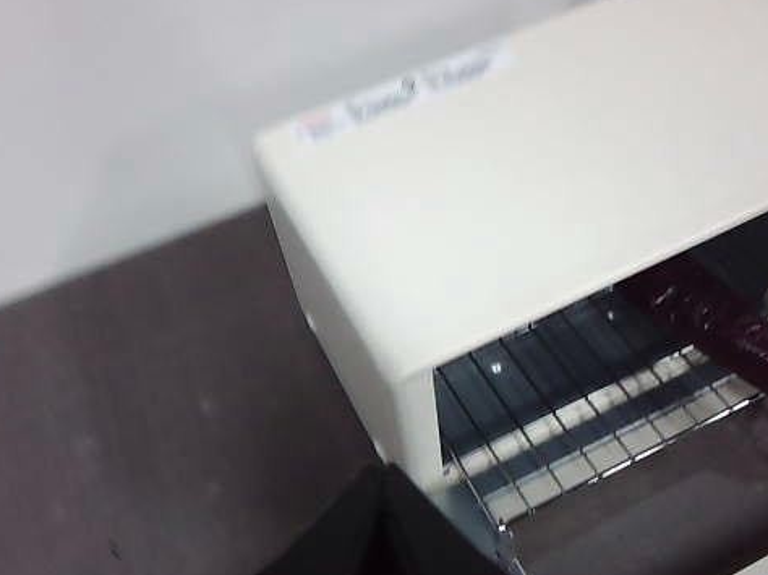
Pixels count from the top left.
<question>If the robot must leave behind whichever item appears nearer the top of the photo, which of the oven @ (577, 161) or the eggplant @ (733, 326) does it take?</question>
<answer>the eggplant</answer>
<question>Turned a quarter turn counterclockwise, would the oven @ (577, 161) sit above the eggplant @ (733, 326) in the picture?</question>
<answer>no</answer>
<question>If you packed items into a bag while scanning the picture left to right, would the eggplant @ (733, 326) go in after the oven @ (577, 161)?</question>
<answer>yes</answer>
